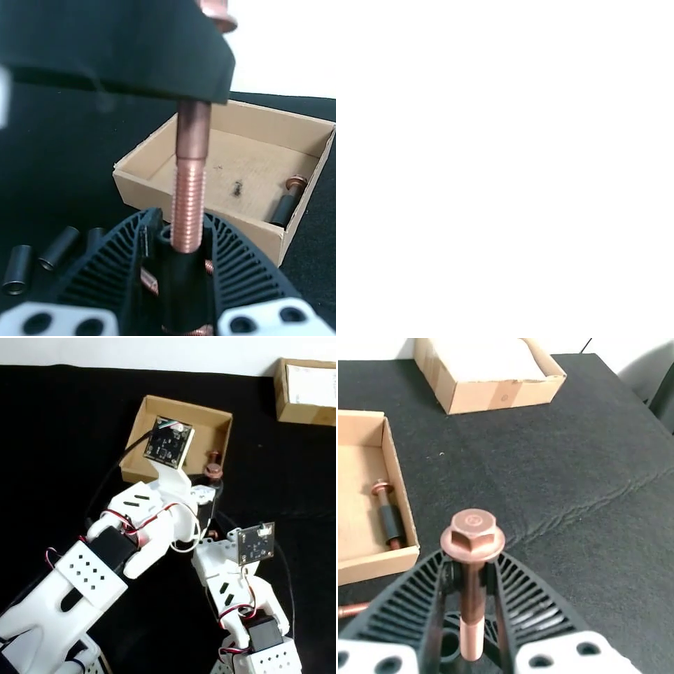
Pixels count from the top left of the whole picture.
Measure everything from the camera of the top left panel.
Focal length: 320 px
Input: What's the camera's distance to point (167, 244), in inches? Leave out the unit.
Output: 4.5
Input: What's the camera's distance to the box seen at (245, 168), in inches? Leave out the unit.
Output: 12.5
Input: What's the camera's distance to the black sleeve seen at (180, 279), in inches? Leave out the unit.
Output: 4.5
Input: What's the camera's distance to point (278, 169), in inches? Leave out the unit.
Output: 12.2
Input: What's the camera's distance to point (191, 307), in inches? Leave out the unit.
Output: 4.7
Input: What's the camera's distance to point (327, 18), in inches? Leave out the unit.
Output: 13.9
